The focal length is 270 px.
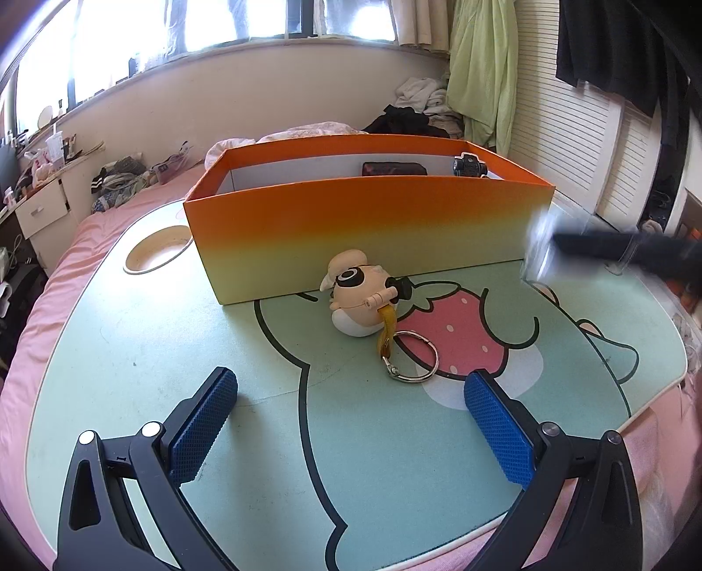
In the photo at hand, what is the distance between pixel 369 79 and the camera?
989mm

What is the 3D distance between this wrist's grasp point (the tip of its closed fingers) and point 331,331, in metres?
0.019

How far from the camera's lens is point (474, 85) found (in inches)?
30.19

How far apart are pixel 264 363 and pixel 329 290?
0.059 m

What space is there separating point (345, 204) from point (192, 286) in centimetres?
11.8

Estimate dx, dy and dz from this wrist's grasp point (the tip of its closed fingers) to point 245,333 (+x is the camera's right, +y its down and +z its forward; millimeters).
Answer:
(-54, -15, 3)

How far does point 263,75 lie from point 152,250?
1.154 metres

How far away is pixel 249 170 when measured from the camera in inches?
8.17

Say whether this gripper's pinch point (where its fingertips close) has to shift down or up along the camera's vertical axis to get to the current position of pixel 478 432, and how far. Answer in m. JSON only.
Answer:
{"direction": "down", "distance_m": 0.023}

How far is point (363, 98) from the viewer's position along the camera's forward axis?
105.2 centimetres

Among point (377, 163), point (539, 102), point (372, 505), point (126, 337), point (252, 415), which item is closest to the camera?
point (372, 505)

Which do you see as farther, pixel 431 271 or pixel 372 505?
pixel 431 271

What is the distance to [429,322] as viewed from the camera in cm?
14.1

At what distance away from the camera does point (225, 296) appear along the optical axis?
14.4 centimetres

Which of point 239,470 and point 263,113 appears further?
point 263,113

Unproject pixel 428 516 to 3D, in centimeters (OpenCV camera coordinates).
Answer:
(2.8, 7.9, 6.9)

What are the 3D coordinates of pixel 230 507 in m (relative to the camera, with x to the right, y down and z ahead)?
(-0.044, 0.078, 0.069)

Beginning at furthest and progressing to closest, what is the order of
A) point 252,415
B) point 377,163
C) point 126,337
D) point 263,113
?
point 263,113 → point 377,163 → point 126,337 → point 252,415

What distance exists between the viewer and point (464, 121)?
0.966 meters

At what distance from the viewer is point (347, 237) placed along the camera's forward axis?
138 mm

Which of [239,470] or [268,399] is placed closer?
[239,470]

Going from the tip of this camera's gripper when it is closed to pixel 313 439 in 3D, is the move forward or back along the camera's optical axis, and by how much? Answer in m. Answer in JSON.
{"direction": "back", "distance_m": 0.036}

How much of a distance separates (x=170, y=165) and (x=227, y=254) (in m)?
1.209

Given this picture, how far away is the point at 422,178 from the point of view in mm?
124

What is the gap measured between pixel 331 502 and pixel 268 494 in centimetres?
2.3

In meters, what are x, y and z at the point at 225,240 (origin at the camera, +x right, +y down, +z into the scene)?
(-0.061, -0.027, 0.121)

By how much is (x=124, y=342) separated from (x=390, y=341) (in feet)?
0.519
